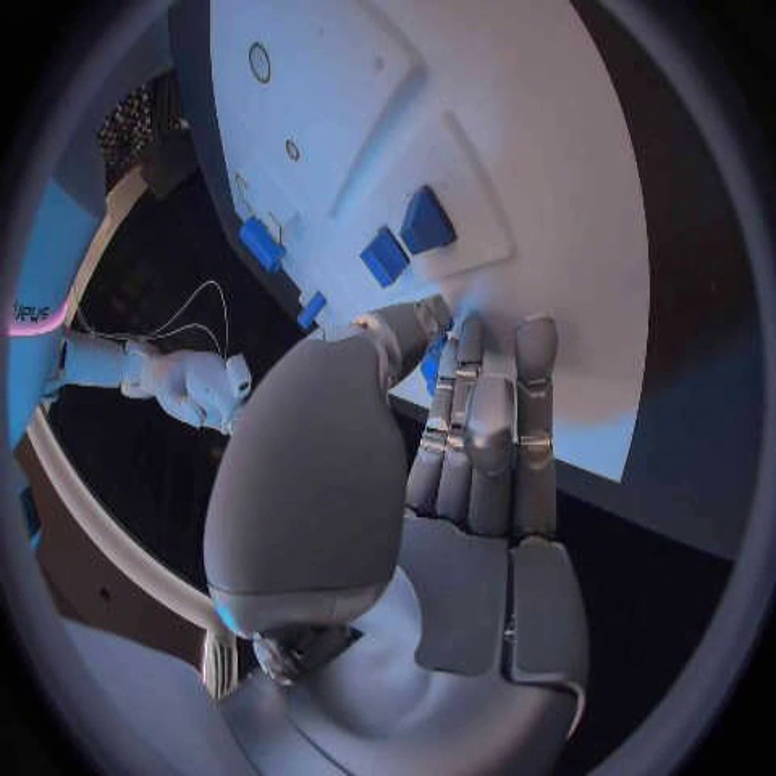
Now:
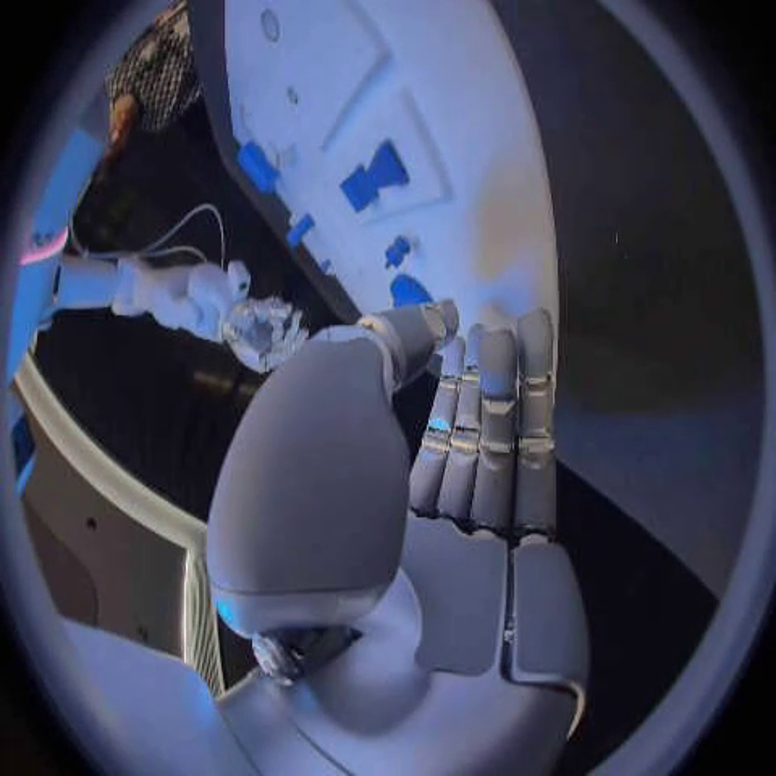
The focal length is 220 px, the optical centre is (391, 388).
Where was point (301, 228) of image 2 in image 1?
[313, 308]
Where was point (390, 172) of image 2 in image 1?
[431, 229]
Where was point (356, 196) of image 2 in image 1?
[382, 266]
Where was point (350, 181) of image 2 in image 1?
[372, 249]
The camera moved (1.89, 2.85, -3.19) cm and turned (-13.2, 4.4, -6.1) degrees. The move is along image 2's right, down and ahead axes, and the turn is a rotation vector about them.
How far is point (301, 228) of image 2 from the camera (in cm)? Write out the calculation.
Same point in image 1: (313, 308)
Lens distortion: too large to triangulate
Estimated depth ≈ 23.6 cm
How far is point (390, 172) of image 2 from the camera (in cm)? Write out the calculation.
Same point in image 1: (431, 229)
Lens distortion: too large to triangulate
Estimated depth ≈ 9.9 cm
